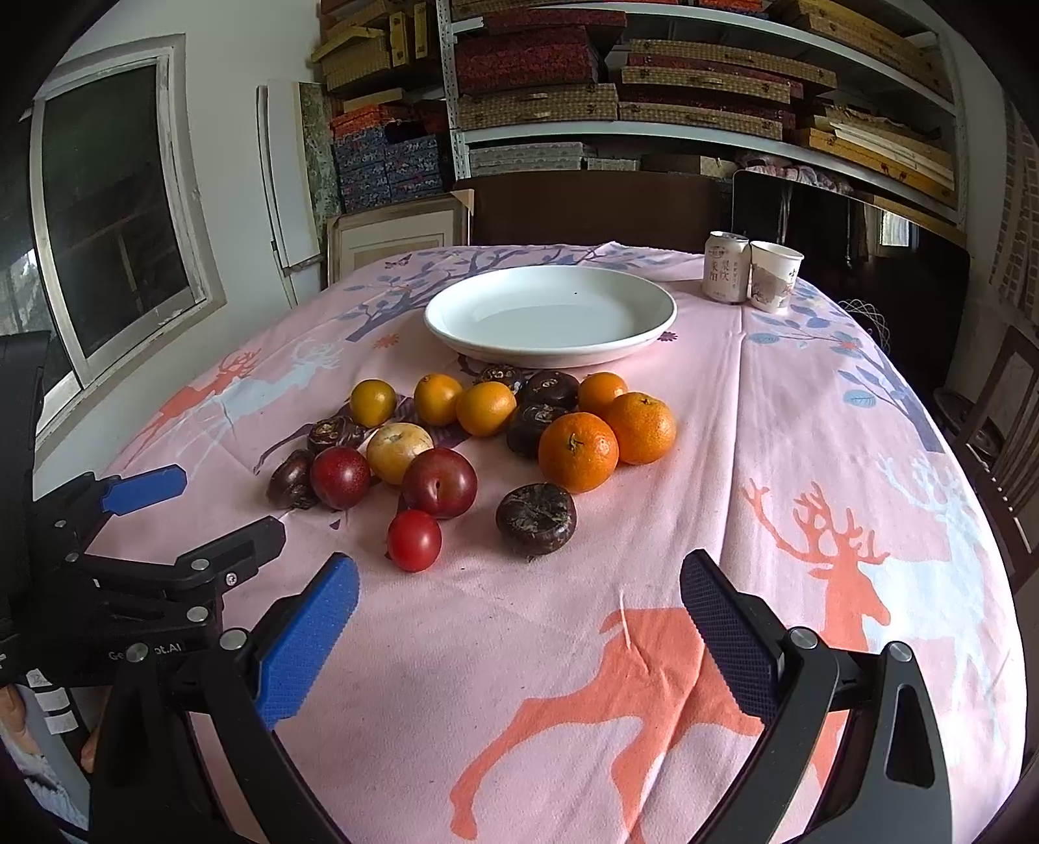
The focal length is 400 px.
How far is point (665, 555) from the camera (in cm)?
18.8
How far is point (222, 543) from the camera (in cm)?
11.3
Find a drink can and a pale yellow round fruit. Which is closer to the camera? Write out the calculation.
Drink can: pixel (726, 253), depth ≈ 41.6 cm
Pale yellow round fruit: pixel (395, 443), depth ≈ 23.4 cm
Comparison: 23.4 < 41.6
Answer: pale yellow round fruit
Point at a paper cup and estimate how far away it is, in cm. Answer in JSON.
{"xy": [773, 265], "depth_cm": 38.1}
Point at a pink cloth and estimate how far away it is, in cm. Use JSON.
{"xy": [495, 698], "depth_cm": 13.7}
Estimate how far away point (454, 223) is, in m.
1.212
